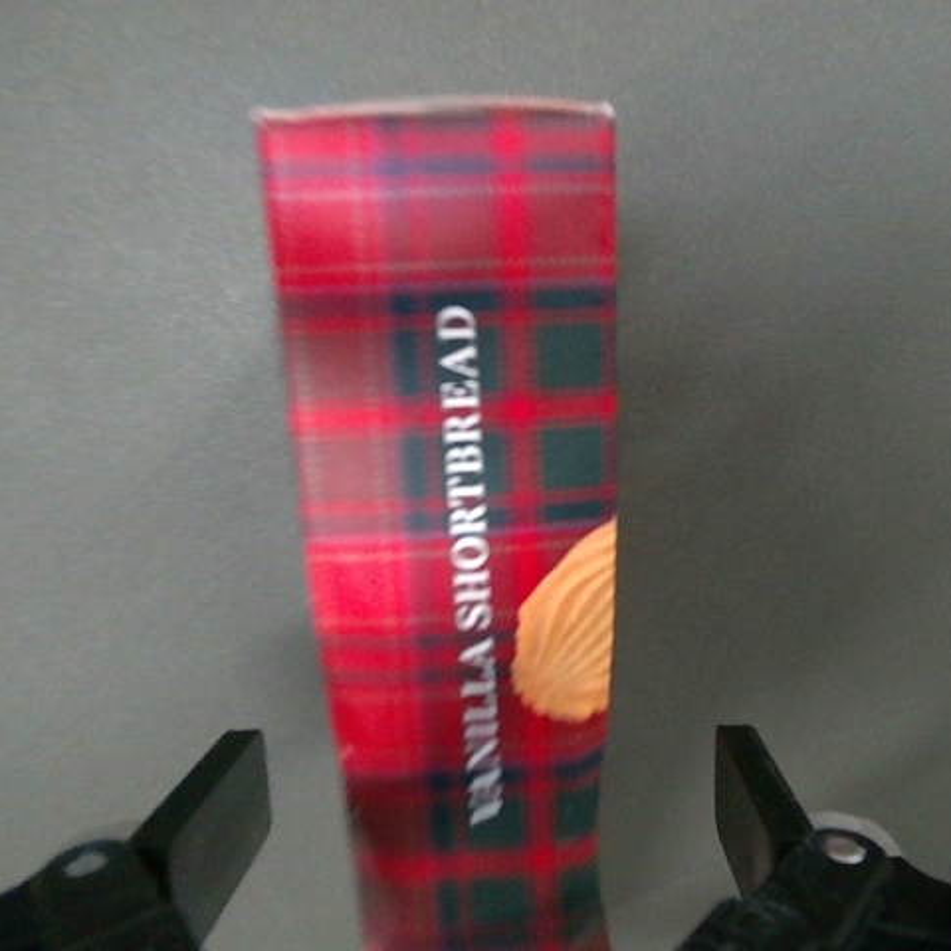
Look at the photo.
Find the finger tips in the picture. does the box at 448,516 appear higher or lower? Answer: Higher.
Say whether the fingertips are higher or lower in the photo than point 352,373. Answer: Lower.
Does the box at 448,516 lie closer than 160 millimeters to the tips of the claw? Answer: Yes.
